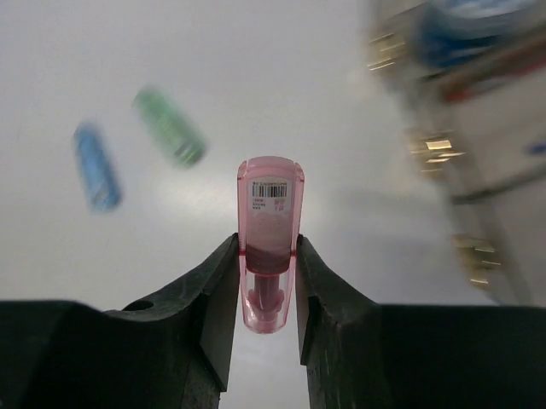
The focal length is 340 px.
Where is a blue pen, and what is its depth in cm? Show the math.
Location: (101, 187)
Edge pixels: (83, 122), (107, 209)
Size in pixels = sqrt((107 - 83)^2 + (209 - 122)^2) = 90 px
Physical size ≈ 8.6 cm
Distance from the camera = focal length * physical size / size in pixels = 340 * 8.6 / 90 = 32.5 cm
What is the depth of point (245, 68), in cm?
28.2
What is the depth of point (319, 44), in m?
0.27
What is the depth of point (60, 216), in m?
0.32
